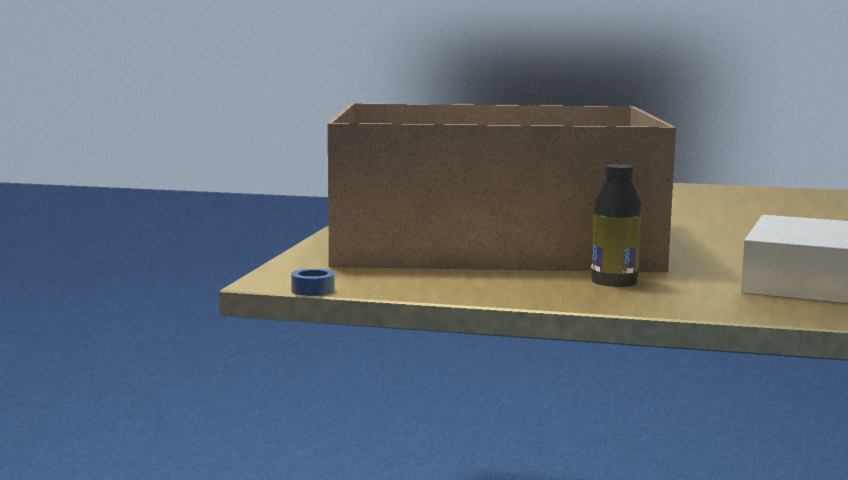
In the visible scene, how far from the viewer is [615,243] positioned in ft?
3.968

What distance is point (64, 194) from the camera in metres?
6.149

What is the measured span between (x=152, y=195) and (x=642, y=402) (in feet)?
12.851

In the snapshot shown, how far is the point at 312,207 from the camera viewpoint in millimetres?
5807

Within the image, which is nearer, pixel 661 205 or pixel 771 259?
pixel 771 259

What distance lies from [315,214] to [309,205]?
276mm

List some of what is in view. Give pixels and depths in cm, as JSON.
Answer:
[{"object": "bottle", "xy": [616, 229], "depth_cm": 120.6}]

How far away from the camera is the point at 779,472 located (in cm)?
246.2

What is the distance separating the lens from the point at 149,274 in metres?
4.278

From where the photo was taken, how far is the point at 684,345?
3.577 ft

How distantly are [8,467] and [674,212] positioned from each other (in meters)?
1.611

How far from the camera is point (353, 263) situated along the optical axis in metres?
1.300

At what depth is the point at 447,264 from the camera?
1298 millimetres

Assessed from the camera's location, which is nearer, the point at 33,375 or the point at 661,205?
the point at 661,205

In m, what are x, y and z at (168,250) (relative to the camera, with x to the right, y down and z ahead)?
(-1.096, 0.045, 4.716)

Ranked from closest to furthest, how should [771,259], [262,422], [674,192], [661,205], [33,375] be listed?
[771,259] → [661,205] → [674,192] → [262,422] → [33,375]

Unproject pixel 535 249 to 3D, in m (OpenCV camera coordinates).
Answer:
(0.131, 0.011, 1.291)

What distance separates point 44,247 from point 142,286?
90.2 cm
